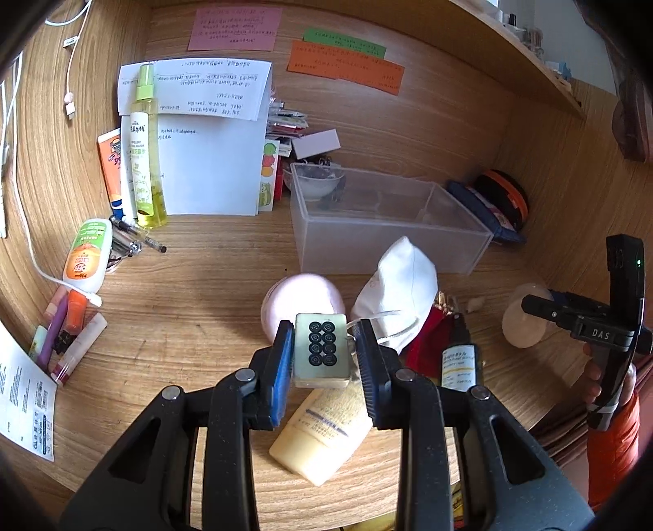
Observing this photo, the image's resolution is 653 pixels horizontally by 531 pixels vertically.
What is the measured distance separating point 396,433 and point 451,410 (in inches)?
4.78

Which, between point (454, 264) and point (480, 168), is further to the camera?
point (480, 168)

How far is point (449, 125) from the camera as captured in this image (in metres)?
0.430

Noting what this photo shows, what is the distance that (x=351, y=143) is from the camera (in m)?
0.438

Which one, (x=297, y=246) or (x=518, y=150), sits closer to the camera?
(x=297, y=246)

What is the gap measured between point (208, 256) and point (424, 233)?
24.9 cm

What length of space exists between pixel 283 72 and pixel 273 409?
45.9cm

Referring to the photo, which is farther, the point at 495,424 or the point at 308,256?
the point at 308,256

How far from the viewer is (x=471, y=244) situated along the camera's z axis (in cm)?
28.9

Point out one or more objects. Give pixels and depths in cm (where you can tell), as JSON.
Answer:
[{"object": "cream tube", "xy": [322, 432], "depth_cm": 12.7}, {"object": "yellow spray bottle", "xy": [145, 147], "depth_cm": 22.9}, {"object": "clear plastic bin", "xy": [380, 220]}, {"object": "dark bottle", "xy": [459, 363], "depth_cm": 15.6}, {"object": "white cloth mask", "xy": [398, 291], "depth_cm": 16.3}, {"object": "pale mahjong tile", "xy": [321, 354], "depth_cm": 10.8}]

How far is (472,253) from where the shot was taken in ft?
0.987

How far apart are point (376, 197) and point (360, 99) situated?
0.193 metres

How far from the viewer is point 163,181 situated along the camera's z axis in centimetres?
29.6

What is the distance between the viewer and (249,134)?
28.3cm

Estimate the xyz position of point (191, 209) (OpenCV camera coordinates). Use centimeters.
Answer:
(-20.3, -8.4, 33.4)

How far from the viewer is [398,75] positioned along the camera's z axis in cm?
35.5

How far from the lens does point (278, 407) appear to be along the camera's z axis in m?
0.072

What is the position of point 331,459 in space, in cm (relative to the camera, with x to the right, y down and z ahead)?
(0.3, 11.6, 11.7)
